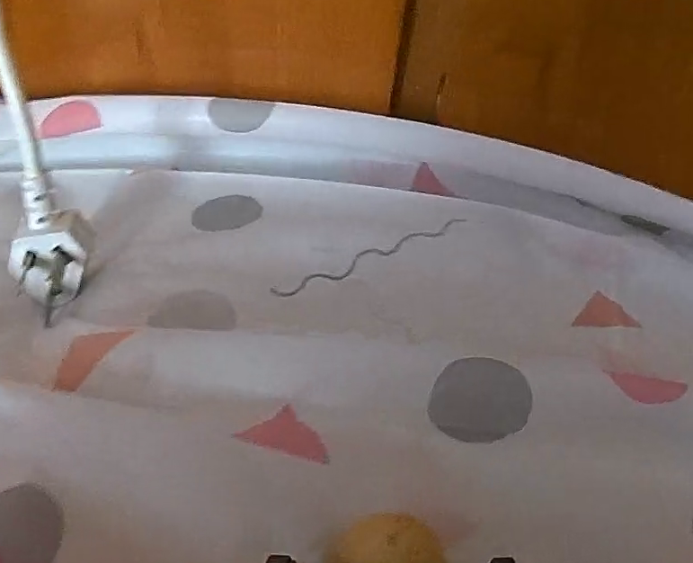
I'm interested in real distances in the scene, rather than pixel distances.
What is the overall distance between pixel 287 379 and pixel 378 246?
0.082 m

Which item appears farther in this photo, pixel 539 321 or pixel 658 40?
pixel 658 40

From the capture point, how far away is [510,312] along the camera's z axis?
0.202 m

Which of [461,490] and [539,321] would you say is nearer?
[461,490]

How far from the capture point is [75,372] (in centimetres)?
15.2

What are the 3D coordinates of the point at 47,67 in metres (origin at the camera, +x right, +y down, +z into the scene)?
(-0.170, -0.134, 0.271)

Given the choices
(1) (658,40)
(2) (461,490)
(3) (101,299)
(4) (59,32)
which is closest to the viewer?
(2) (461,490)

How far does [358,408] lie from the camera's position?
0.500ft

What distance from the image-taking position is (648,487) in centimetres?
14.8

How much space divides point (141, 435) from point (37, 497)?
0.035 meters

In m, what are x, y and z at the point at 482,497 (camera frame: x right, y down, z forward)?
(0.038, 0.059, 0.142)

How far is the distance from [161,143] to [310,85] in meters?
0.079

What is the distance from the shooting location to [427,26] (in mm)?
250

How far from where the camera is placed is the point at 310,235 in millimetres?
225

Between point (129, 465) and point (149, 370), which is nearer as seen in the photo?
point (129, 465)

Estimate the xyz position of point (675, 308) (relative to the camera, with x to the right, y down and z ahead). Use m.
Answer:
(0.147, 0.005, 0.219)

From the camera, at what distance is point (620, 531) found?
13.6 cm

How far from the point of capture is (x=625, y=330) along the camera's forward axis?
0.206 metres

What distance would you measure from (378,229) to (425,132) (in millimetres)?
63

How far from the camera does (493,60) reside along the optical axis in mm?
254

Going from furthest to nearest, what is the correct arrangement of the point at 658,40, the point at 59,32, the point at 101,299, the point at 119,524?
the point at 59,32, the point at 658,40, the point at 101,299, the point at 119,524

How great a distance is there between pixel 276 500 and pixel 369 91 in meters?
0.212
